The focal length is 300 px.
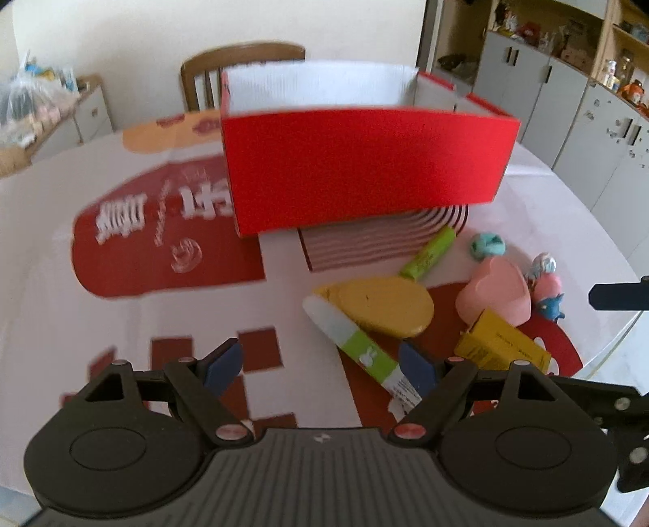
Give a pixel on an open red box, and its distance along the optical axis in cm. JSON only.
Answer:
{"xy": [365, 162], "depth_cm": 22.4}

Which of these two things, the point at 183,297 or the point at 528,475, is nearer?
the point at 528,475

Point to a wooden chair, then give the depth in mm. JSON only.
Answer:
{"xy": [243, 61], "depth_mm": 876}

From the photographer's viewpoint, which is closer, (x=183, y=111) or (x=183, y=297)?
(x=183, y=297)

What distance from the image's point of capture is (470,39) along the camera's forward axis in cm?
200.3

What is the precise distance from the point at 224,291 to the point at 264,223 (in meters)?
0.065

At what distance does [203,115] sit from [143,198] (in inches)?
9.43

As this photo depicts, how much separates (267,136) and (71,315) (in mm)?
229

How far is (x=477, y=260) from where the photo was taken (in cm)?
26.8

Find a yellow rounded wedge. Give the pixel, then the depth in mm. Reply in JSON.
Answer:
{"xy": [377, 306], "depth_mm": 213}

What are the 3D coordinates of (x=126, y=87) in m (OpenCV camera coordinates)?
(-0.718, -0.674, 0.797)

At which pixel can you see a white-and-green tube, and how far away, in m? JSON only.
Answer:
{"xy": [353, 345], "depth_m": 0.189}

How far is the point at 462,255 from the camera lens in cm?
27.1

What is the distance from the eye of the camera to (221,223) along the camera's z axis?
277mm

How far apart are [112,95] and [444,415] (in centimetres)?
128.7

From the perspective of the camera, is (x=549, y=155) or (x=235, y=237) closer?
(x=235, y=237)

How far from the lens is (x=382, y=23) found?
89.7 cm

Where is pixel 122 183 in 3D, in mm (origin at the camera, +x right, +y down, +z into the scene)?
(-258, -113, 323)

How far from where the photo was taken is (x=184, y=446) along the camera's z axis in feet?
0.166

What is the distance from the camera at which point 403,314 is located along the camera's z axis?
210mm

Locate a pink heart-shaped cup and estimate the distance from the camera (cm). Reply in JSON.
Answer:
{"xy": [495, 296], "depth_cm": 20.7}

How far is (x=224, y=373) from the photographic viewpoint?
0.120 m

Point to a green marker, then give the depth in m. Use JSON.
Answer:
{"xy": [428, 253], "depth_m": 0.250}
